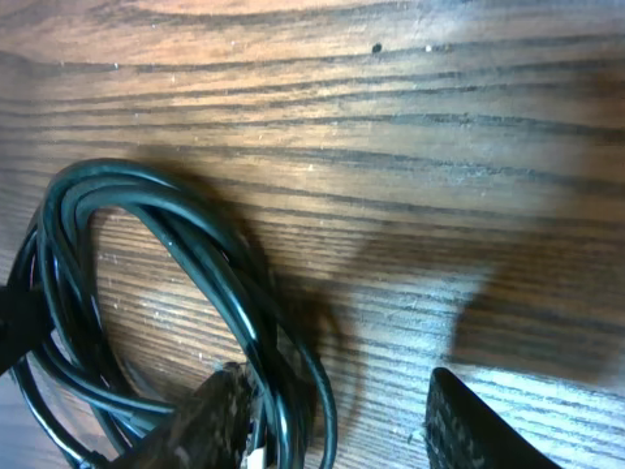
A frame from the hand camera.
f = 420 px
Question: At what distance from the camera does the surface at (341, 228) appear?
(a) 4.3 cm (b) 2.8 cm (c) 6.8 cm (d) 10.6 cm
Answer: d

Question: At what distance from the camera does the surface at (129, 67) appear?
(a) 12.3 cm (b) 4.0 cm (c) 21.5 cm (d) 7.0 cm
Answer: a

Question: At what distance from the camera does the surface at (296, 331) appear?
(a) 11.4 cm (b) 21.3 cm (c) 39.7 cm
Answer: a

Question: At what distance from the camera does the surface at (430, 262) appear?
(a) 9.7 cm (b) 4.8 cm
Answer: a

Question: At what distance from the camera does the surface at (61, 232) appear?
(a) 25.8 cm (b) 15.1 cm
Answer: b

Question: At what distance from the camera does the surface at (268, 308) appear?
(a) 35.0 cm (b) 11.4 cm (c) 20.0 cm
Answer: b

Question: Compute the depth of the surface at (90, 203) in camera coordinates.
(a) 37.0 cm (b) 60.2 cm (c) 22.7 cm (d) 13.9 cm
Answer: d

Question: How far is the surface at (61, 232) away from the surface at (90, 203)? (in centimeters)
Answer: 2.2 cm

